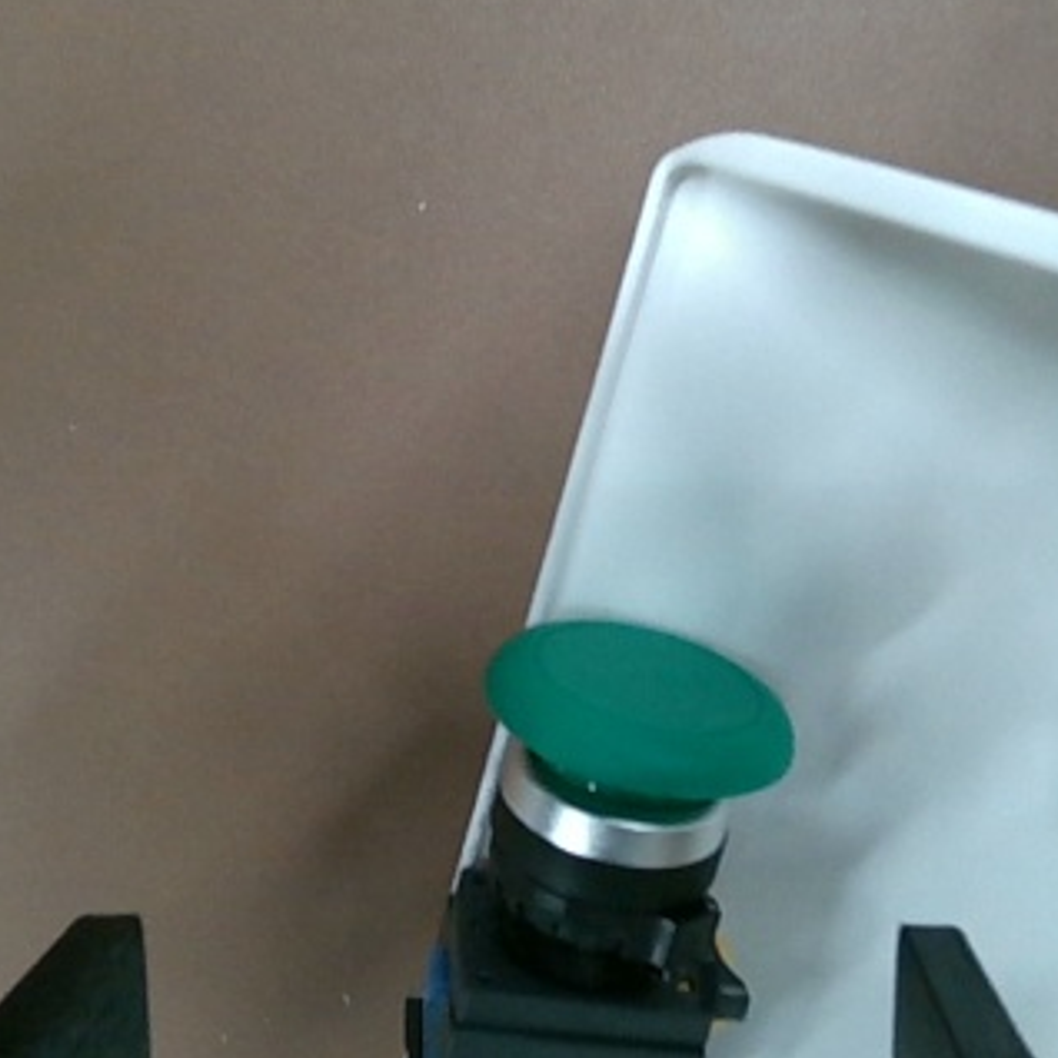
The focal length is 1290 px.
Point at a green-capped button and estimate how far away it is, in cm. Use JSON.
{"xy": [633, 710], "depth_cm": 19.2}
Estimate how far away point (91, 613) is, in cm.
26.8
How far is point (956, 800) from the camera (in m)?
0.24
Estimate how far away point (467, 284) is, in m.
0.24
